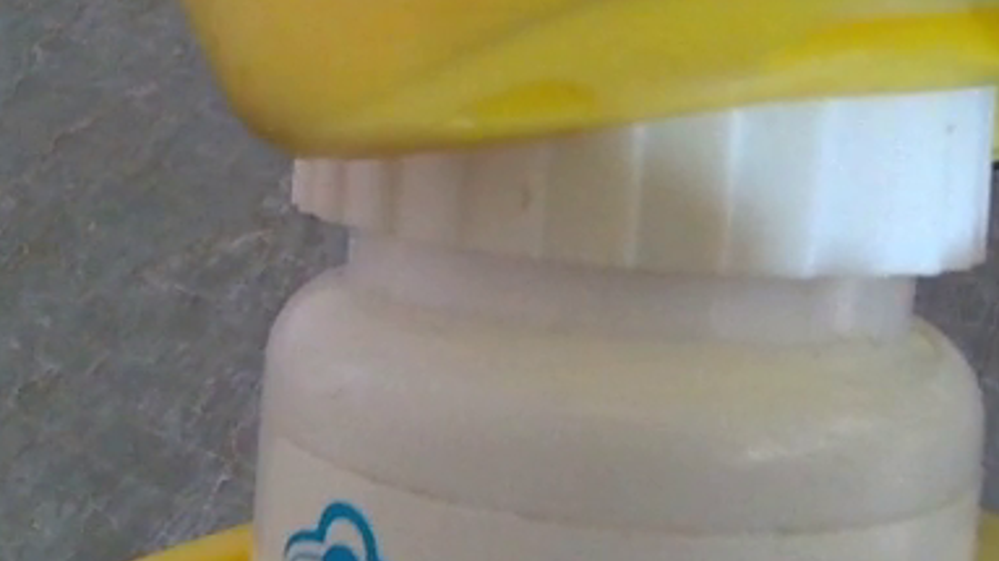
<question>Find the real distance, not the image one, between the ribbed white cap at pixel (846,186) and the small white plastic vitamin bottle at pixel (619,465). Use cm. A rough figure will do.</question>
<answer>Looks like 2 centimetres.</answer>
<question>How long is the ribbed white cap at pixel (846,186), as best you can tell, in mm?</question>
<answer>It comes to about 38 millimetres.</answer>
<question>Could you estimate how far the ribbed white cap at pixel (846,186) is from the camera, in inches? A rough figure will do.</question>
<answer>Roughly 2 inches.</answer>
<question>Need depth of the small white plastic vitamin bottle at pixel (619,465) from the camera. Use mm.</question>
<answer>Roughly 51 millimetres.</answer>
